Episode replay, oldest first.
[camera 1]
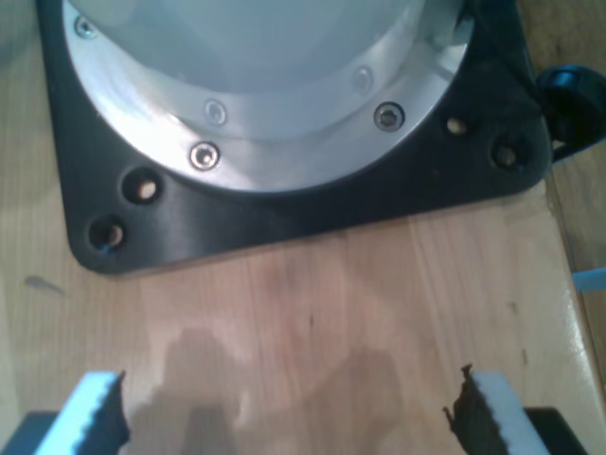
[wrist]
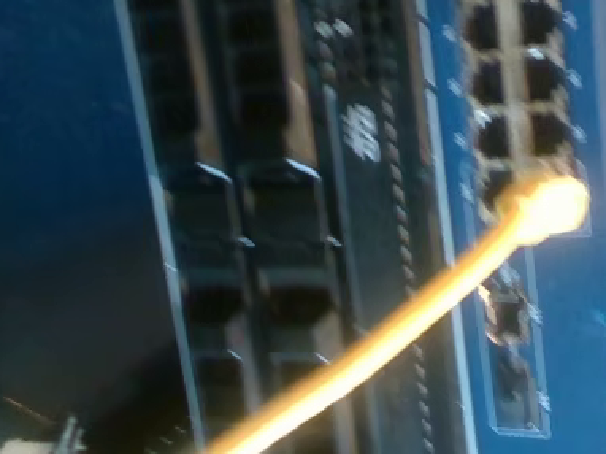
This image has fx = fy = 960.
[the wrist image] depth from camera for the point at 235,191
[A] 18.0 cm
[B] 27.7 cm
[B]
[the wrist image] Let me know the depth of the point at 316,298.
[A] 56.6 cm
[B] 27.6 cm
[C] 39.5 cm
[B]
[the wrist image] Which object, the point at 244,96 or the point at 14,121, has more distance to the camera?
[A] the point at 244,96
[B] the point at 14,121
[B]
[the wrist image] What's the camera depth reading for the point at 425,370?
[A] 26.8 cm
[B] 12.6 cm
[A]
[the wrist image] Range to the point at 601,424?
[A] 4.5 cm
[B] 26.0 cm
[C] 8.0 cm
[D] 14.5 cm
[B]
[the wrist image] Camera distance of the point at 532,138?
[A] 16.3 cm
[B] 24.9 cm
[B]
